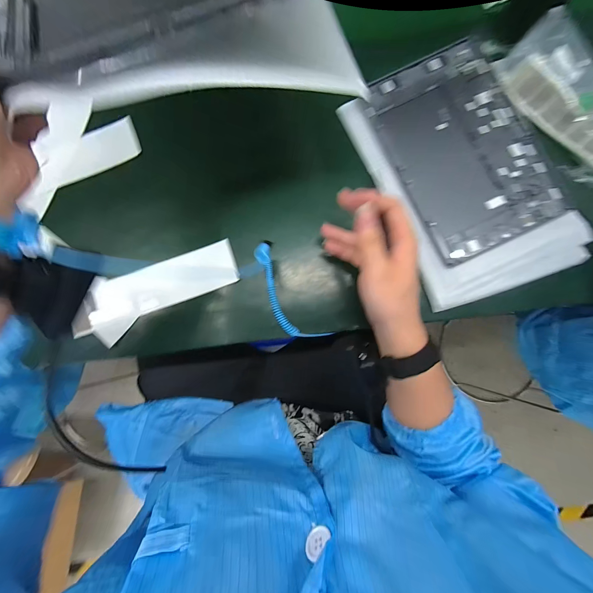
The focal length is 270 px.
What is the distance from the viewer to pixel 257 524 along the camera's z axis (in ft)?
0.588

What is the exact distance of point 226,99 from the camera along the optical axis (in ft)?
1.100

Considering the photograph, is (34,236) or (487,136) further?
(487,136)

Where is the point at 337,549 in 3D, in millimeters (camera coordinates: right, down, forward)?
(27, 169, 176)

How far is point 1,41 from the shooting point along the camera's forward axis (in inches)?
6.89

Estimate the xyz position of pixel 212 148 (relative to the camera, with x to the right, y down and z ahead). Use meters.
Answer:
(-0.111, -0.197, 0.352)

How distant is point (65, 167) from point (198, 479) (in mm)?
422

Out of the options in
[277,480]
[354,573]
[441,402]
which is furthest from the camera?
[441,402]

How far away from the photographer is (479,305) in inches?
12.96

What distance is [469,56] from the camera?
34.4cm

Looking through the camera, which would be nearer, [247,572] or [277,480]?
[247,572]

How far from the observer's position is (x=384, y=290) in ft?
0.770

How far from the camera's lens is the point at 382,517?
0.654 feet

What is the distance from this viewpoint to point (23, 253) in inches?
6.75

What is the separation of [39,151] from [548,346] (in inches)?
36.36

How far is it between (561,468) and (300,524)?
1.274 m

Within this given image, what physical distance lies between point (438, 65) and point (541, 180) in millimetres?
196

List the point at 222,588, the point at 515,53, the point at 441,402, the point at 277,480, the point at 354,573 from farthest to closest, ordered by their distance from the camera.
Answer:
the point at 515,53 → the point at 441,402 → the point at 277,480 → the point at 354,573 → the point at 222,588

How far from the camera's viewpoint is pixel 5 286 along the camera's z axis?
0.587 ft

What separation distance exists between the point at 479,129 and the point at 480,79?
0.066 m

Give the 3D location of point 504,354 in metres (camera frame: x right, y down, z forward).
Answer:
(0.784, 0.218, 0.998)

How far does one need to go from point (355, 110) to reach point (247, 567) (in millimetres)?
452
